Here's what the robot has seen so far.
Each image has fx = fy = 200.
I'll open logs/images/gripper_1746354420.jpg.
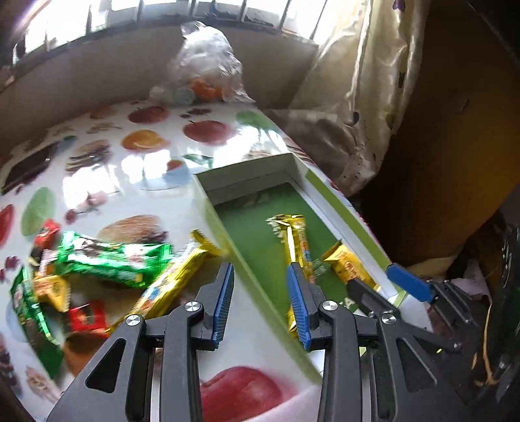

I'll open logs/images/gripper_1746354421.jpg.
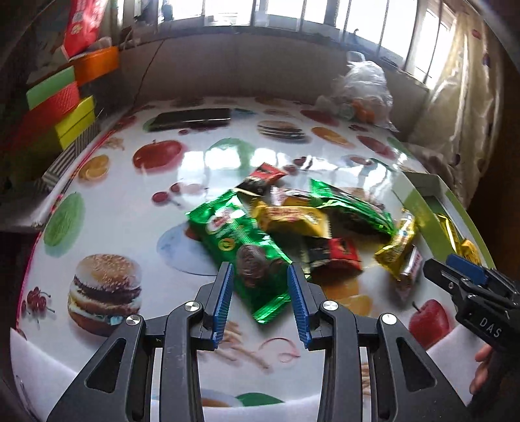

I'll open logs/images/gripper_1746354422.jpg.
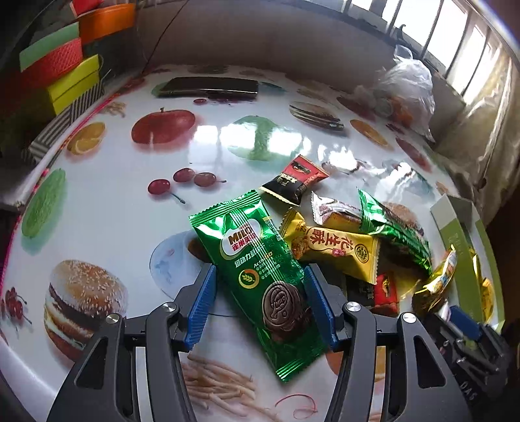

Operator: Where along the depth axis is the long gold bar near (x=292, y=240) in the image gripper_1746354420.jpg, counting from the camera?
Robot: 0.202 meters
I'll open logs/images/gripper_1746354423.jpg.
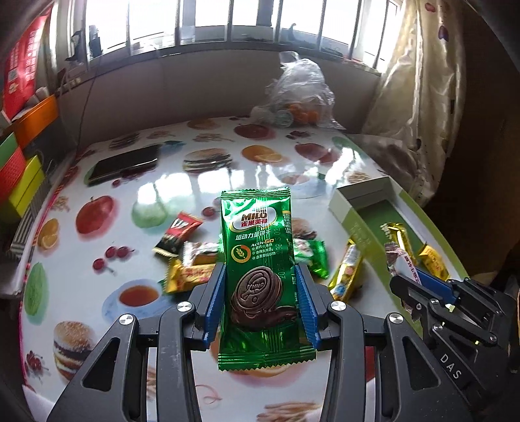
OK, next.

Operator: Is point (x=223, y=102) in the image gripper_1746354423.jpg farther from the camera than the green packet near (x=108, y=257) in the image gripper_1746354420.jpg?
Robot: Yes
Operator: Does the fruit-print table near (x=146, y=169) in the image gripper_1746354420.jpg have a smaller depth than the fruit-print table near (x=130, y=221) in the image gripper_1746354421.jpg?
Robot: No
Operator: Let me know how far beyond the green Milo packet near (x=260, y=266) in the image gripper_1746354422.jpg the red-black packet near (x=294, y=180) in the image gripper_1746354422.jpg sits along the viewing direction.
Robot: 0.047 meters
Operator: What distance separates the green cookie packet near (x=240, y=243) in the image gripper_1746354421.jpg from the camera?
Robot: 0.169 meters
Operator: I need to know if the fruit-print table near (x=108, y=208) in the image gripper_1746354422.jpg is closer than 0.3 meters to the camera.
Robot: Yes
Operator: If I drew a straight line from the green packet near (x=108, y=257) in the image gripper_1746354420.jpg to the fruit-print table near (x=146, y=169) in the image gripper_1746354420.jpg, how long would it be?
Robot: 0.146 meters
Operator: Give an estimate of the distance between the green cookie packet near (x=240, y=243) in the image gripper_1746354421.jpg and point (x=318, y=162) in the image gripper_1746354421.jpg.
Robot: 0.195 meters
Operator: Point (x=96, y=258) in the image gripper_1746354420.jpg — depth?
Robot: 0.135 meters
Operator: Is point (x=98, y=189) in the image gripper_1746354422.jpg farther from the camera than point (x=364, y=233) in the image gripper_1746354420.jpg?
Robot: No
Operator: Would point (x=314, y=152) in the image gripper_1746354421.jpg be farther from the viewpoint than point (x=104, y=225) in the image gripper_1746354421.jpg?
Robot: Yes
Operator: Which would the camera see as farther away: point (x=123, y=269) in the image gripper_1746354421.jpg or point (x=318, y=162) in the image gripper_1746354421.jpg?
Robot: Point (x=318, y=162) in the image gripper_1746354421.jpg
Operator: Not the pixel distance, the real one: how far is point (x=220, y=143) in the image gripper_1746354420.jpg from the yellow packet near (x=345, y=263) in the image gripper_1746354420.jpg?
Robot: 0.259 meters
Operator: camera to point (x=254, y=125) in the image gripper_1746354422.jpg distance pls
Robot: 0.226 meters
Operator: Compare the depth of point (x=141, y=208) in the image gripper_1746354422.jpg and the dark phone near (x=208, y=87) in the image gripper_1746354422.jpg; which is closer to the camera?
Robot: Point (x=141, y=208) in the image gripper_1746354422.jpg
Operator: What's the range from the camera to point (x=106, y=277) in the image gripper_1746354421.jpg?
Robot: 0.144 meters
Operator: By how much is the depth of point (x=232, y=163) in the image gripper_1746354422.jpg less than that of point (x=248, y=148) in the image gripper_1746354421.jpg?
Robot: 0.109 meters
